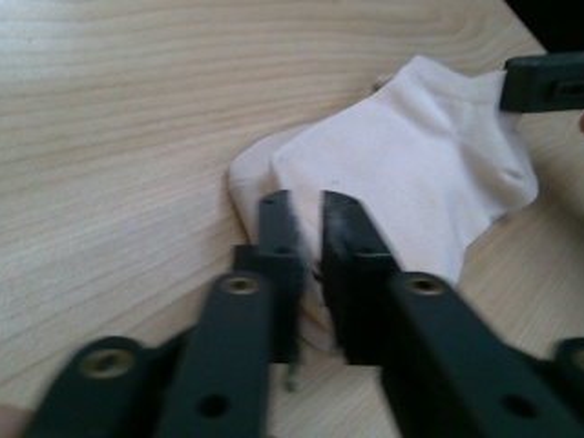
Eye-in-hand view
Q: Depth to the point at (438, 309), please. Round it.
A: 0.06 m.
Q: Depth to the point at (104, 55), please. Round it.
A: 0.13 m.
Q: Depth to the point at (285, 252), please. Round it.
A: 0.08 m.
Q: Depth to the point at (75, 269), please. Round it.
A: 0.10 m.
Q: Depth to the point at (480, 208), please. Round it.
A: 0.19 m.
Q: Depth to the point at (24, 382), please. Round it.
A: 0.08 m.
